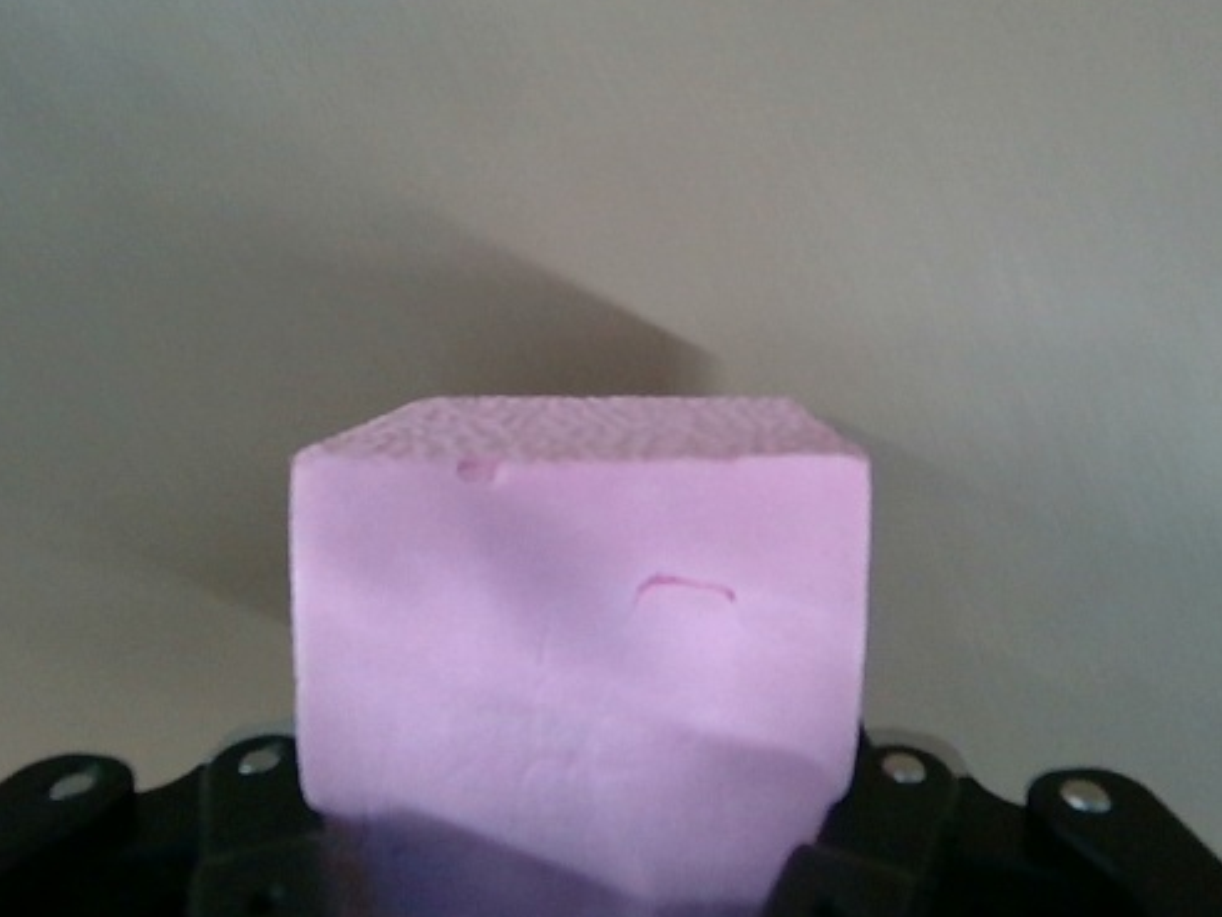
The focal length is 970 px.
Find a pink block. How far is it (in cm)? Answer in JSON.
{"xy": [582, 612], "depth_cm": 10.1}
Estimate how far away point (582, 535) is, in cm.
10.0
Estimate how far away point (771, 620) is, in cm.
10.2
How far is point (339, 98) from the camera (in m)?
0.169
